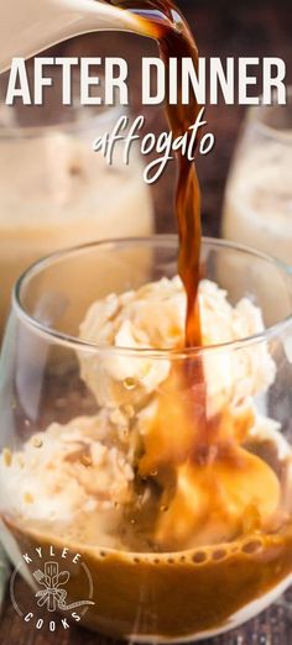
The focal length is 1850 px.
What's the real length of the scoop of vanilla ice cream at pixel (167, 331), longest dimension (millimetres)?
48 mm
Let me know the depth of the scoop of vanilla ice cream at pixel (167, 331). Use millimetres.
478 mm
